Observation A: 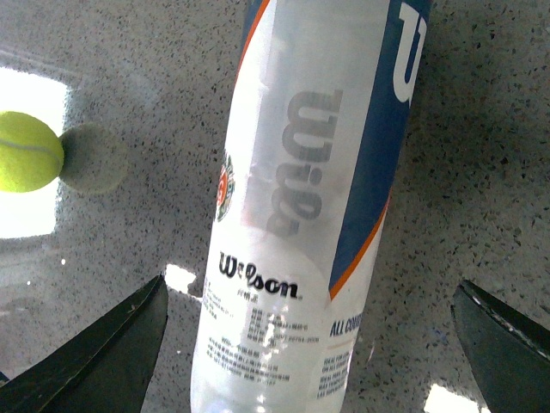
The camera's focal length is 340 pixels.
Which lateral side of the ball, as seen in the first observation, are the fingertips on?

Right

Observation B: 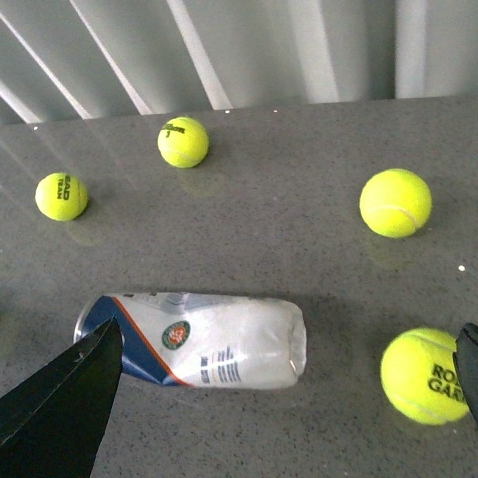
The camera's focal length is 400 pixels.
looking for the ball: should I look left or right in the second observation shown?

Right

